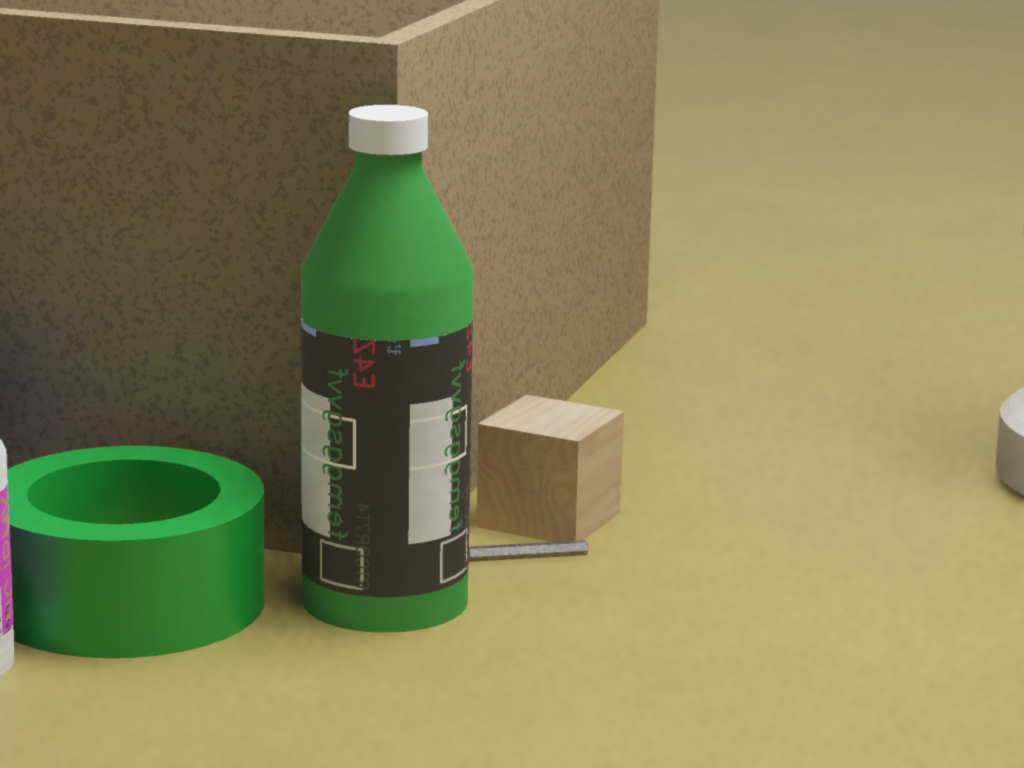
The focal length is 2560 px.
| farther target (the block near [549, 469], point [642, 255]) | point [642, 255] |
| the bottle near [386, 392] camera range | 97.6 centimeters |
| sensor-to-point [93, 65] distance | 105.2 centimeters |
